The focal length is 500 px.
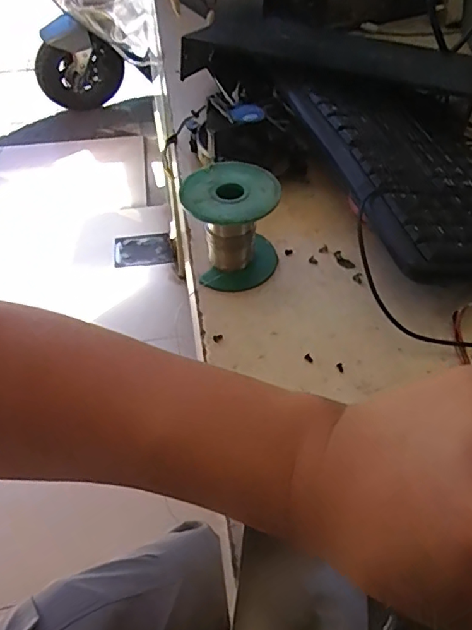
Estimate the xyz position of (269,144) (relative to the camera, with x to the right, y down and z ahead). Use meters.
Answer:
(0.028, -0.142, 0.417)

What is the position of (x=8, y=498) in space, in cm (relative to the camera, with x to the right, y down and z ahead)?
(-44.6, 35.9, 98.0)

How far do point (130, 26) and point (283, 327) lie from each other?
5.334ft

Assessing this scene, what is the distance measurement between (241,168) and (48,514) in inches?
35.33

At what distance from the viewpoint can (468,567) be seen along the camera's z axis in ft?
0.423

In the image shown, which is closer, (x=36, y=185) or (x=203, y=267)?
(x=203, y=267)

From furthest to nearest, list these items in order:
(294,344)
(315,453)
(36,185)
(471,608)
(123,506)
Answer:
1. (36,185)
2. (123,506)
3. (294,344)
4. (315,453)
5. (471,608)

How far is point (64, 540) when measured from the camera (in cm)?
99.9

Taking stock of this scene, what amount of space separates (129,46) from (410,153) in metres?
1.571

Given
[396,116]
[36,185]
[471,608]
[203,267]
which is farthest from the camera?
[36,185]

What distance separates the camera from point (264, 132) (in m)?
0.421

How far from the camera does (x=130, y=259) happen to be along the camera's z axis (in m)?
1.472

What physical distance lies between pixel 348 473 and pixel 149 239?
1396 mm

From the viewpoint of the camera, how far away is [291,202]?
43.6 cm

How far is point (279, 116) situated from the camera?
445mm

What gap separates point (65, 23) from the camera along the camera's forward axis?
1679 mm

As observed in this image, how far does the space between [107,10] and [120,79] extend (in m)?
0.324

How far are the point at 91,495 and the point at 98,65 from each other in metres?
1.539

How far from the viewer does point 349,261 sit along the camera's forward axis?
388 mm

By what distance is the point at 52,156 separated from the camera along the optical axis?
1827mm

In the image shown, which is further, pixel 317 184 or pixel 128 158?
pixel 128 158

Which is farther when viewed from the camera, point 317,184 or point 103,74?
point 103,74

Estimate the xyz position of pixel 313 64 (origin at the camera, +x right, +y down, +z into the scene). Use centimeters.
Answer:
(7.7, -24.8, 49.5)
